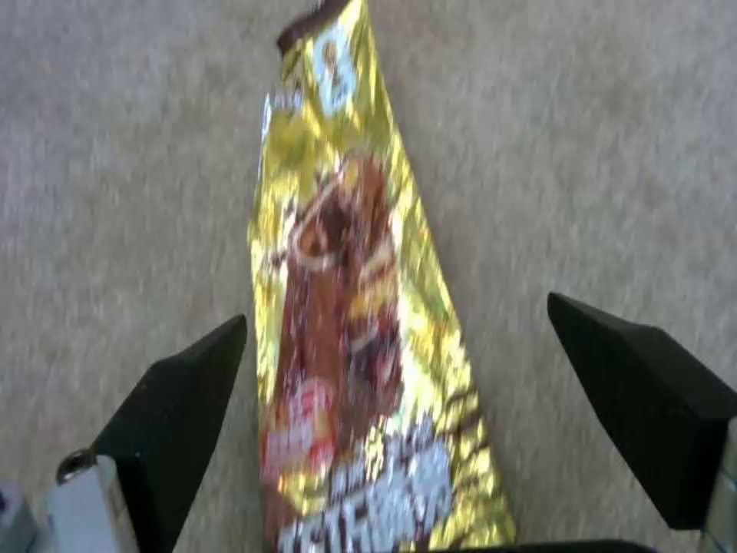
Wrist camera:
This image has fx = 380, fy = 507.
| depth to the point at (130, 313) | 0.144 metres |
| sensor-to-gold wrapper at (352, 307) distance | 0.135 metres |
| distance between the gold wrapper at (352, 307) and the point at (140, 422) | 0.073 metres |
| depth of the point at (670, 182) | 0.169 metres |
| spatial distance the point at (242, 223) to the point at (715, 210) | 0.205 metres |
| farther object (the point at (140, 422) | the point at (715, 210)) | The point at (715, 210) |
